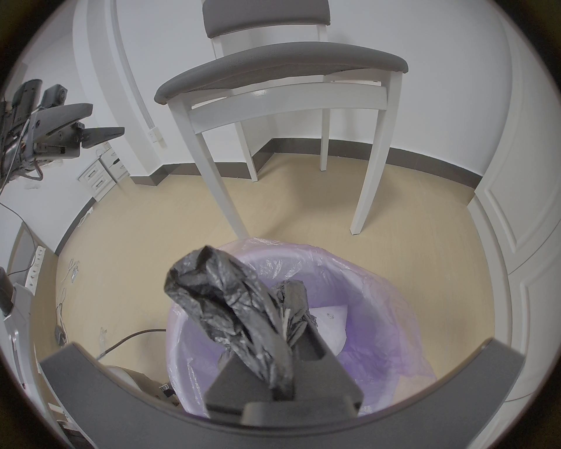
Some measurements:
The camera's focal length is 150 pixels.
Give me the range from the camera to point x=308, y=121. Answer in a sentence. Point x=308, y=121 is at a depth of 65.9 centimeters.
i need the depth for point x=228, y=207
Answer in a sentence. Seen from the camera, point x=228, y=207 lies at a depth of 32.2 centimeters.
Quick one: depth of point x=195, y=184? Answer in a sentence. Point x=195, y=184 appears at a camera distance of 79.1 centimeters.
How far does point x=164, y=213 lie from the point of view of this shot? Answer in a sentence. The scene depth at point x=164, y=213 is 67.3 centimeters.
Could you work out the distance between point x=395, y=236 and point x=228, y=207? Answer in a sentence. A string stretched from point x=395, y=236 to point x=228, y=207 would measure 49.6 centimeters.
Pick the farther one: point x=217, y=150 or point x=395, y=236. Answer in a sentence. Out of point x=217, y=150 and point x=395, y=236, the one further from the camera is point x=217, y=150.
